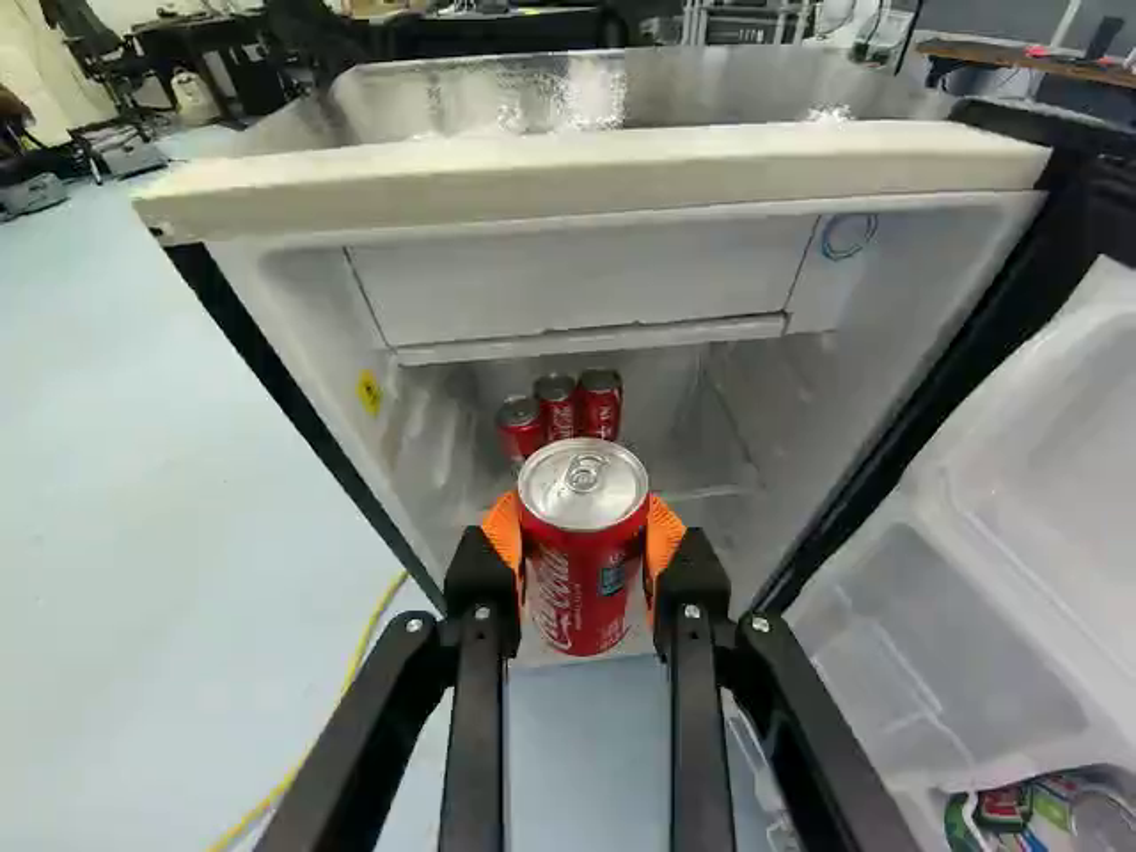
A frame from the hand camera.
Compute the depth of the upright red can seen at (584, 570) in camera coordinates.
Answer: About 14.9 cm.
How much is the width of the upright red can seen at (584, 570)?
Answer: 4.2 cm, roughly.
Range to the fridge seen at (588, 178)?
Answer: I'd estimate 19.0 cm.
